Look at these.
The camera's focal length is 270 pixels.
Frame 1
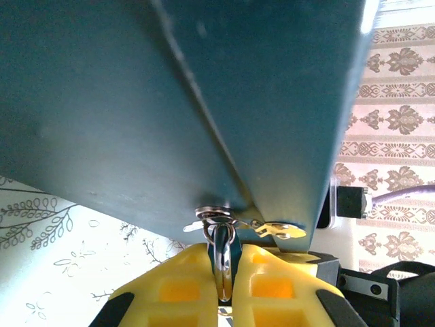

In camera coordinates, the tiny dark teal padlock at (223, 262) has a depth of 2.9 in.
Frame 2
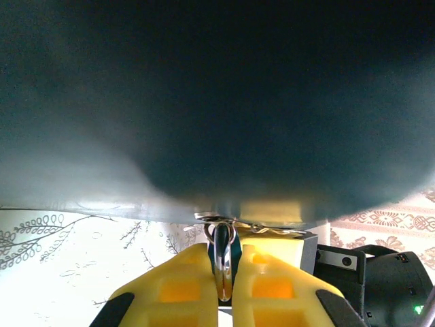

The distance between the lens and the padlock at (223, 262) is 3.1 in.
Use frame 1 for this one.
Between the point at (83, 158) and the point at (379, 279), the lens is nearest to the point at (83, 158).
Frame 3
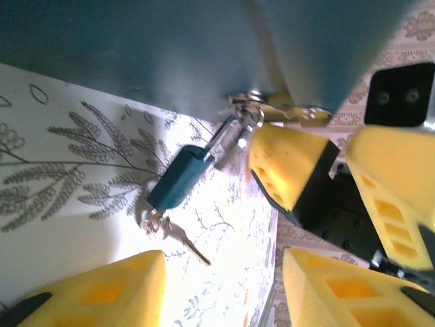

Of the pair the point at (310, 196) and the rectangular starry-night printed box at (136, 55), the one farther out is the point at (310, 196).
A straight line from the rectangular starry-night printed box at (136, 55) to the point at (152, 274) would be 2.4 in long.
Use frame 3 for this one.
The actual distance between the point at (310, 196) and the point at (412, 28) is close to 25.5 in.
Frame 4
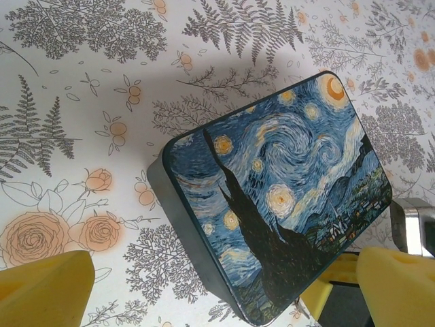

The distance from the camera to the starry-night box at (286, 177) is 7.3 in.
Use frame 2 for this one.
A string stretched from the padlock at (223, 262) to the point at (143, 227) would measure 3.4 in.
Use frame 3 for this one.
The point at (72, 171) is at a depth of 3.0 in.
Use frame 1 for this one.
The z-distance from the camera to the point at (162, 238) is 6.5 in.
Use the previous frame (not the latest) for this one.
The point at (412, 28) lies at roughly 23.5 in from the camera.
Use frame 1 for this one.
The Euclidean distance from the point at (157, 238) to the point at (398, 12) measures 29.7 in.
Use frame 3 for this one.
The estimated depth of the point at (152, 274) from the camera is 3.1 in.
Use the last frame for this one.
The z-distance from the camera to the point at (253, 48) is 11.5 in.
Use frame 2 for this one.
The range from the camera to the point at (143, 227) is 6.0 in.
